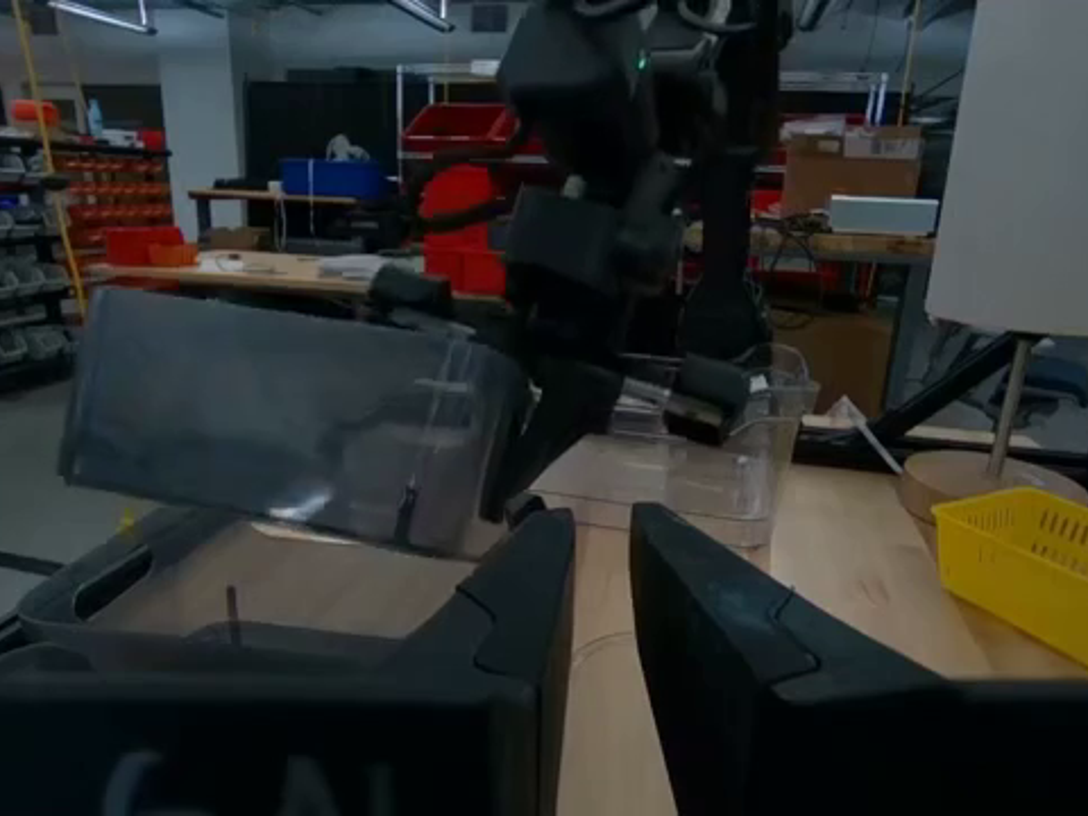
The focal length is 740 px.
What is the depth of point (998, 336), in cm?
68.1
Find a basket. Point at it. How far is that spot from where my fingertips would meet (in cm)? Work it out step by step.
Where the fingertips would meet: at (615, 542), depth ≈ 11.0 cm
Basket: at (282, 431), depth ≈ 27.8 cm
Ahead = object depth − fingertip depth = 27.8 − 11.0 = 16.8 cm
Right of the fingertips ≈ -11.0 cm
Down from the fingertips ≈ -1.3 cm
Straight-line distance = √(ahead² + right² + down²) = √(16.8² + (-11.0)² + (-1.3)²) = 20.1 cm
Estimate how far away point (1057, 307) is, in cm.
57.0
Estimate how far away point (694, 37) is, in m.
0.40
